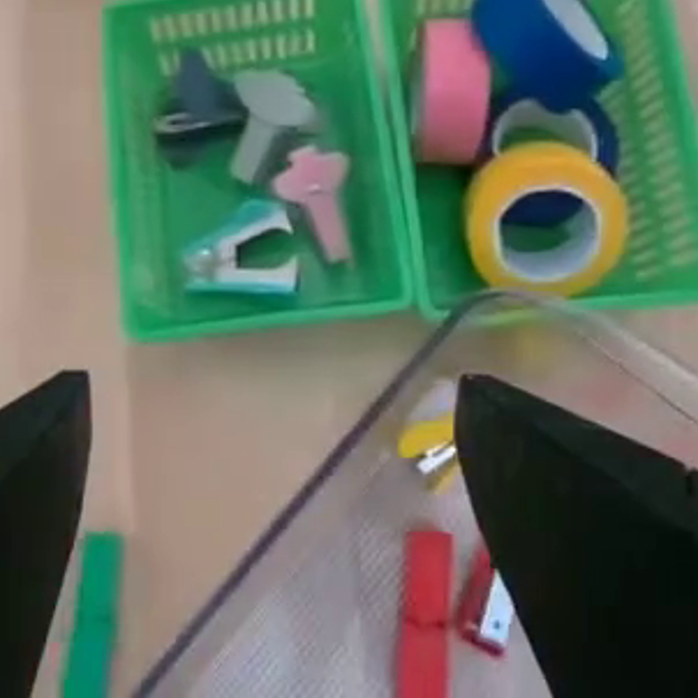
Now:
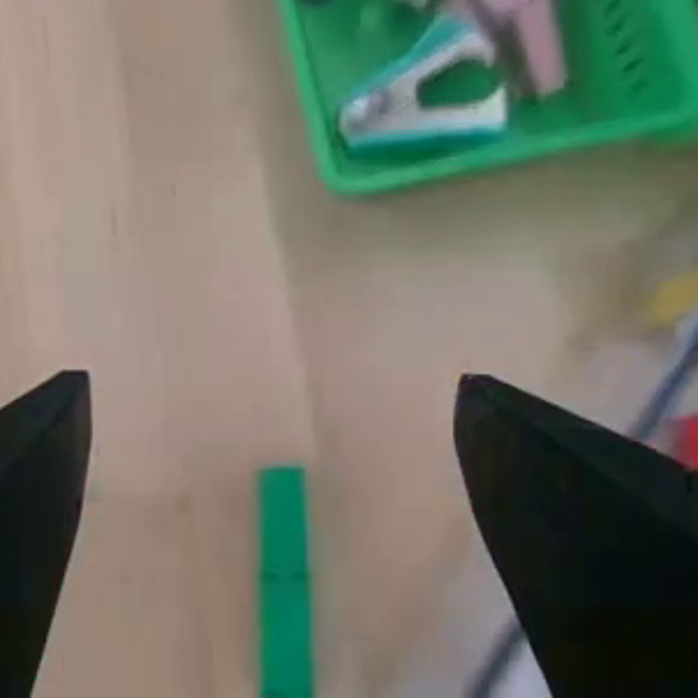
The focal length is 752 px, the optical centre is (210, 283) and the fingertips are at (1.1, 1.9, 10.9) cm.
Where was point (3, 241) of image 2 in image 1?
out of view
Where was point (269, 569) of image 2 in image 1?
[83, 610]
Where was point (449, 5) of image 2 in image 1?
[266, 188]
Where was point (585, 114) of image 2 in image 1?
[366, 285]
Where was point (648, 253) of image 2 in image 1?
[410, 403]
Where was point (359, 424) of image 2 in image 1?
[171, 508]
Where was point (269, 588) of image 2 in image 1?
[81, 625]
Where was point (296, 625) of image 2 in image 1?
[97, 660]
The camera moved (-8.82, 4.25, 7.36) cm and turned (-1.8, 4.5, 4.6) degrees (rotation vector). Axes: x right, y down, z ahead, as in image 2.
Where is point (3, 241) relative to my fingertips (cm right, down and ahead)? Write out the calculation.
Same point in image 1: out of view, so can't triangulate
Depth by eye ≈ 28.0 cm
Right of the camera = (x − centre x) × depth / focal length = (3 − 210) × 28.0 / 752 = -7.7 cm
Down from the camera = (y − centre y) × depth / focal length = (241 − 283) × 28.0 / 752 = -1.6 cm
From the fingertips = (right, down, depth) − fingertips = (-7.7, -1.6, 28.0) − (1.1, 1.9, 10.9) = (-8.8, -3.5, 17.1) cm
Would the fingertips close on that exact spot? no
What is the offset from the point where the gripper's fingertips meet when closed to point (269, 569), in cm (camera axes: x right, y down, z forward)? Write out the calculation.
Same point in image 1: (83, 610)
Lens distortion: small
Corrected for the turn = (83, 610) rotated by (1.8, -4.5, -4.6) degrees = (49, 598)
Shift in x = 49 − 269 = -220 px
Pixels from centre = 49 − 210 = -161 px
Depth = (focal length × move right − pixels from centre × move ahead) / shift = (752 × (-8.82) − (-161) × 7.36) / (-220) = (-6632.64 − (-1184.96)) / (-220) = -5447.68 / (-220) = 24.8 cm
Right of the camera = (x − centre x) × depth / focal length = (269 − 210) × 24.8 / 752 = 1.9 cm
Down from the camera = (y − centre y) × depth / focal length = (569 − 283) × 24.8 / 752 = 9.4 cm
From the fingertips = (right, down, depth) − fingertips = (1.9, 9.4, 24.8) − (1.1, 1.9, 10.9) = (0.8, 7.5, 13.9) cm
Would the fingertips close on that exact spot? no
